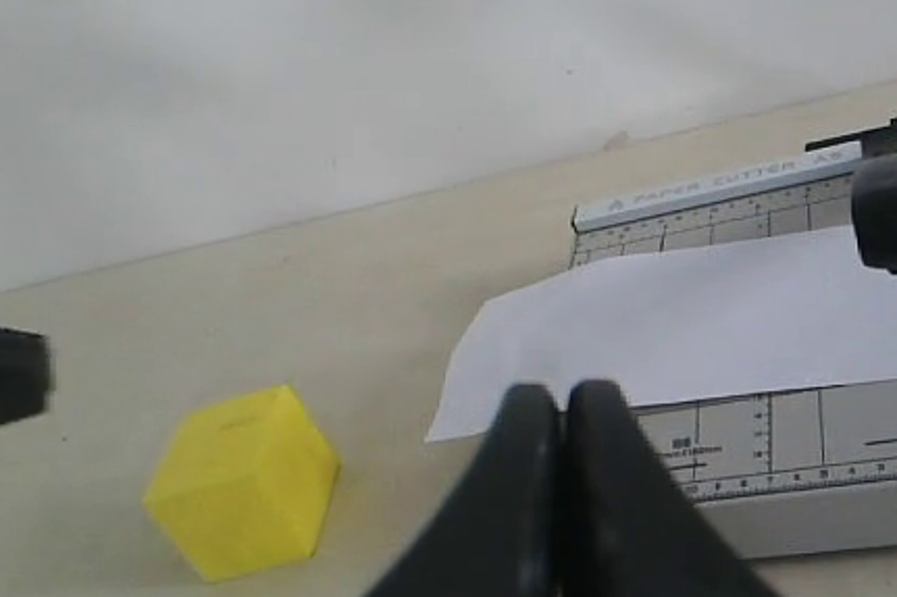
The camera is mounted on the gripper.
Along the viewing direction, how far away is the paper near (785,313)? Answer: 452mm.
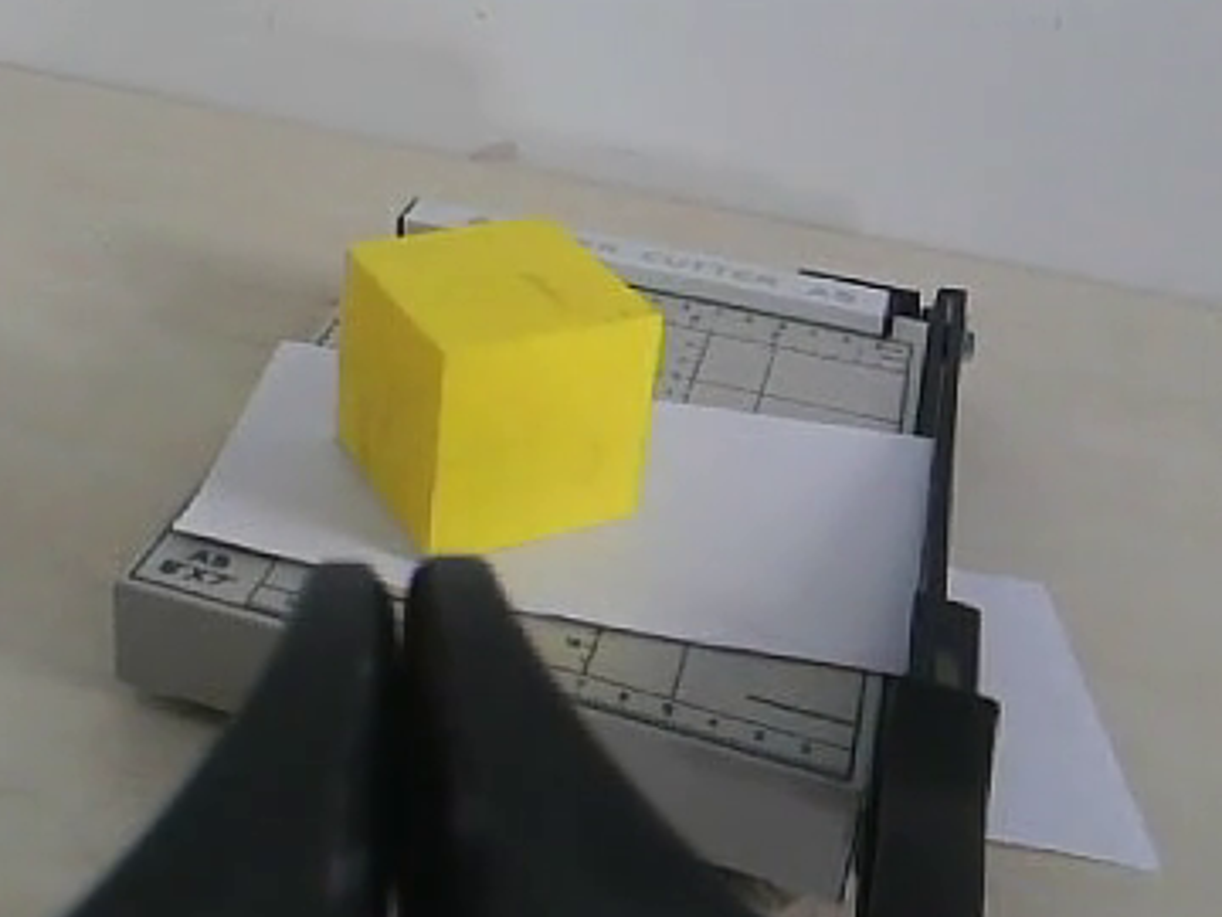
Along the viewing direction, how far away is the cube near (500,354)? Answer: 391mm.
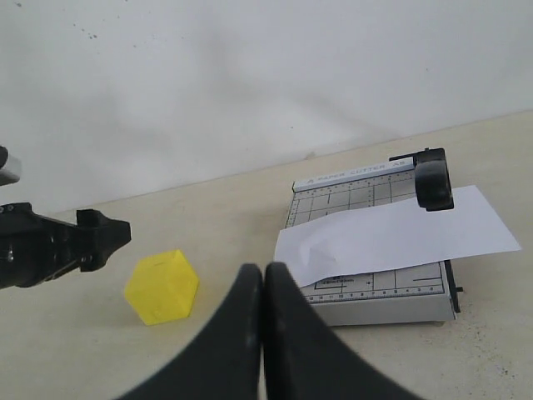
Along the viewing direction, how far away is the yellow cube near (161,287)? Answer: 482mm.
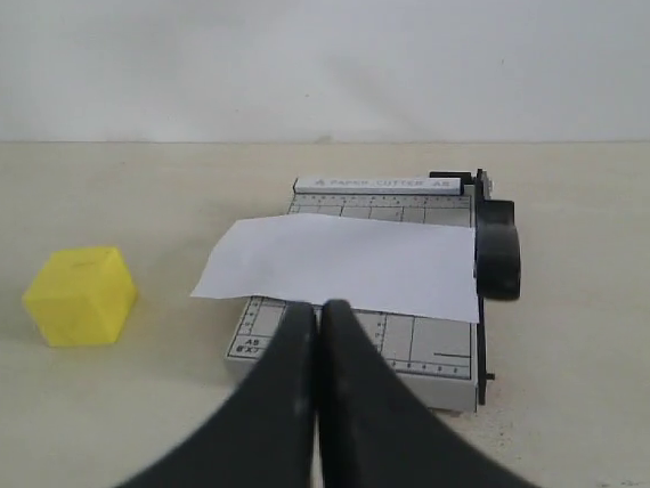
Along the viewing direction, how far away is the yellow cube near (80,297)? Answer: 455mm.
